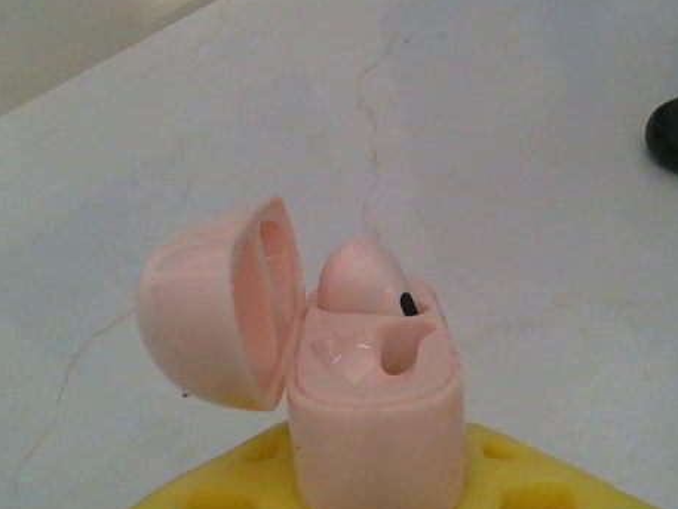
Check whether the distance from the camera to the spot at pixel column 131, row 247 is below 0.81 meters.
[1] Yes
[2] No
[1] Yes
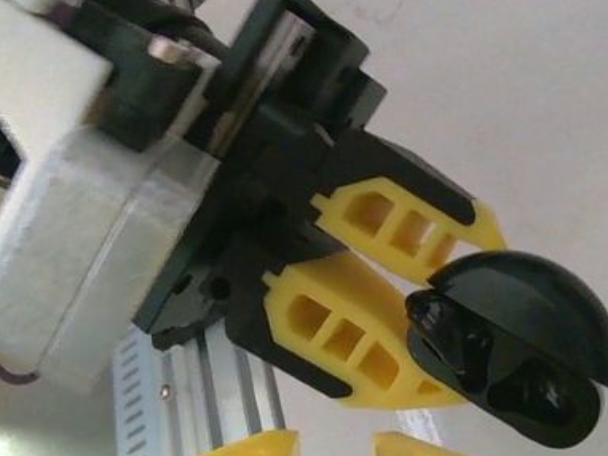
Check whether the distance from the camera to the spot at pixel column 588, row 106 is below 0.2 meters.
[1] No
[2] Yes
[1] No
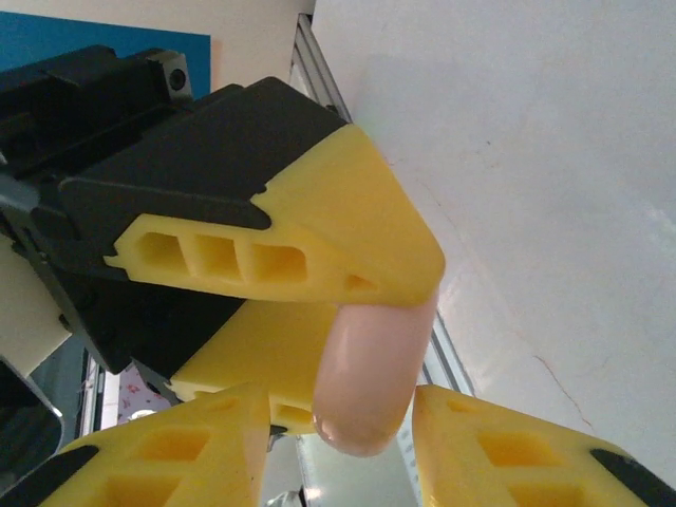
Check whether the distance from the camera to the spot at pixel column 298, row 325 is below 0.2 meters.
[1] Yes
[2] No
[1] Yes
